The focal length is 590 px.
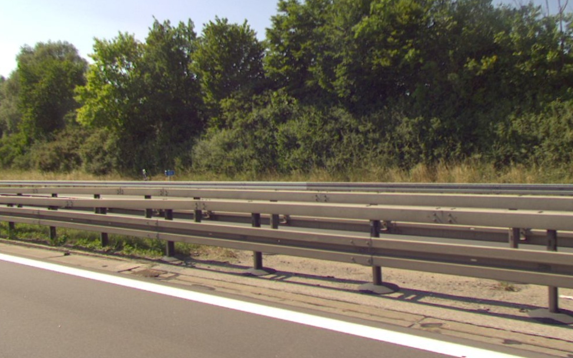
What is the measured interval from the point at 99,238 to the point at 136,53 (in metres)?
33.4

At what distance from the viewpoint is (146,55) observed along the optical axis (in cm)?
4656

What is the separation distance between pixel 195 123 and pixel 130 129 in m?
5.31

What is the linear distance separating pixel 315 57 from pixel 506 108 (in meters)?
10.9

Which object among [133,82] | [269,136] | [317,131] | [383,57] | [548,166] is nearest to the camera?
[548,166]

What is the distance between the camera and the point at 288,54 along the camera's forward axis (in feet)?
106

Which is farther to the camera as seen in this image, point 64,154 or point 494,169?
point 64,154

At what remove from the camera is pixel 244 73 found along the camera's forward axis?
36.2 metres

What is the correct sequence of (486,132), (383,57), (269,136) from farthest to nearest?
(269,136)
(383,57)
(486,132)

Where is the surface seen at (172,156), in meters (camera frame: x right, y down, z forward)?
(-7.59, -1.44, 39.10)

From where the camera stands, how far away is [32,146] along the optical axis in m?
58.3

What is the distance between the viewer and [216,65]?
35.9 metres

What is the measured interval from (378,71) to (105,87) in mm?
24471

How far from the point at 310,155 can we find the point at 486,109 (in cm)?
889

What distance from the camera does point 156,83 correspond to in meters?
40.7

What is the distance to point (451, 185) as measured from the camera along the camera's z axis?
24219 mm

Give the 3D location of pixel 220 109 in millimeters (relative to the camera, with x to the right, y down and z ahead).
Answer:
(-4131, -4210, 36749)

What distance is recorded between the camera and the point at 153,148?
41.2m

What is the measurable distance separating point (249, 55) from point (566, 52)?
18021 millimetres

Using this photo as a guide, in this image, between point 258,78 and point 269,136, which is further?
point 258,78

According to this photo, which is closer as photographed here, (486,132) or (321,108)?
(486,132)

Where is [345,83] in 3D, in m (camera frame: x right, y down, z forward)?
(2.96, -4.63, 29.18)

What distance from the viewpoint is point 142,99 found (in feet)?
135
